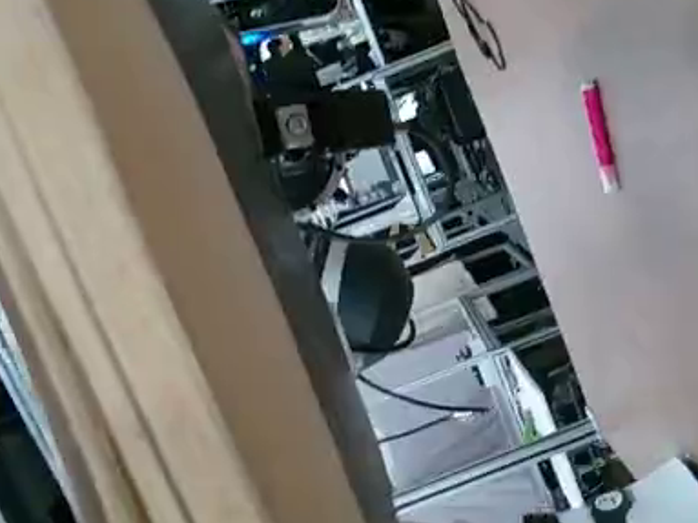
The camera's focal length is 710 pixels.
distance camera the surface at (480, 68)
124.6 centimetres
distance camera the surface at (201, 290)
9.3 centimetres
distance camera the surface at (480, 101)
135.8 centimetres
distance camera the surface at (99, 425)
8.7 centimetres
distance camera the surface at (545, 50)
84.4 centimetres
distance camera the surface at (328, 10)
41.7 centimetres
